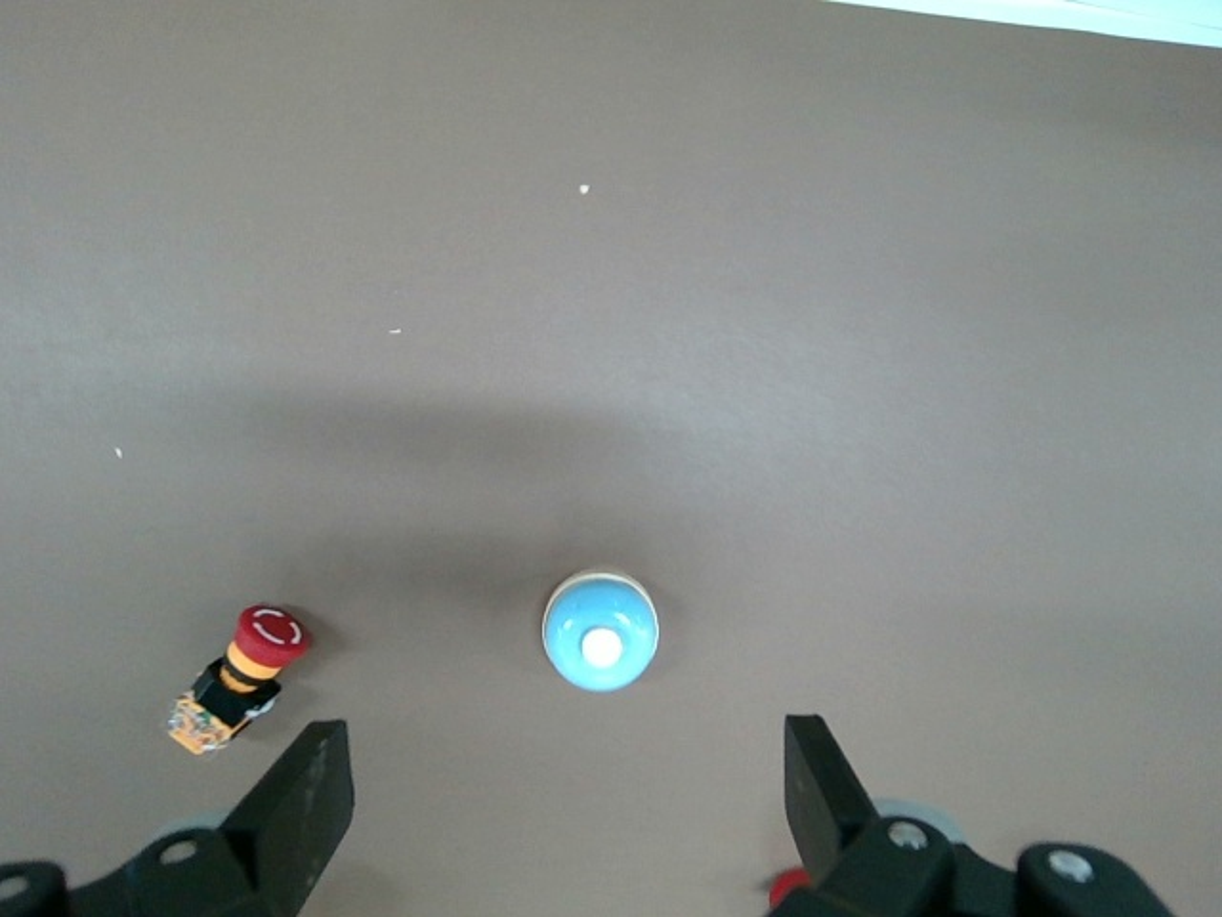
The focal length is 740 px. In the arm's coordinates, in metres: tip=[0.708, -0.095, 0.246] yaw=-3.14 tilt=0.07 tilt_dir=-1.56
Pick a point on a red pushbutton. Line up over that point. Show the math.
Red pushbutton: at (270, 635)
Going straight down, the gripper lands at: (592, 549)
Error right in the picture: about -0.169 m
Error up in the picture: about -0.039 m
Picture right, in the arm's axes = (cos(yaw), sin(yaw)) = (cos(-3.14), sin(-3.14)) = (-1.000, -0.002)
Picture up, in the arm's axes = (-sin(yaw), cos(yaw)) = (0.002, -1.000)
Move = error right * picture right + error up * picture up = -0.169 * (-1.000, -0.002) + (-0.039) * (0.002, -1.000) = (0.169, 0.039) m
New position = tip + move = (0.708, -0.095) + (0.169, 0.039) = (0.877, -0.056) m
Distance to move = sqrt(0.169^2 + 0.039^2) = 0.173 m
Already lined up (within 0.02 m)? 0.173 >= 0.02, so no
